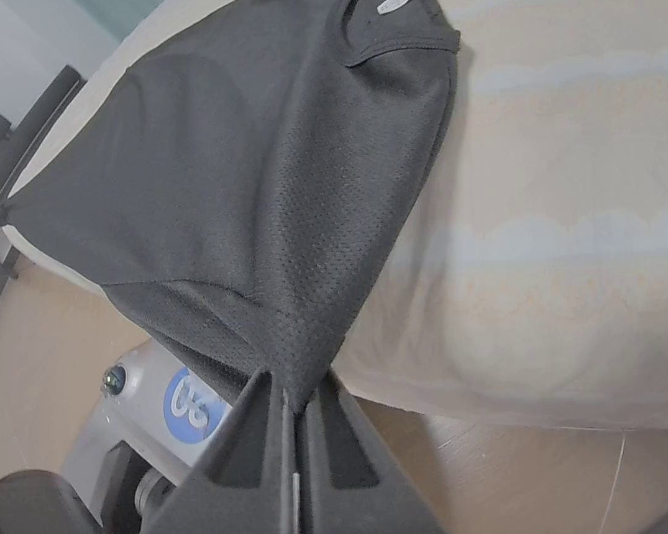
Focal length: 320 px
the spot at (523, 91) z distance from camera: 5 inches
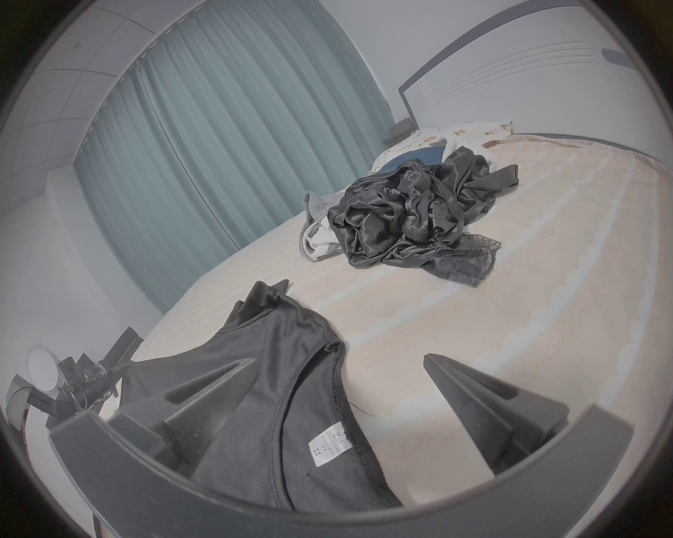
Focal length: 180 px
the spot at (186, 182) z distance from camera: 47 inches
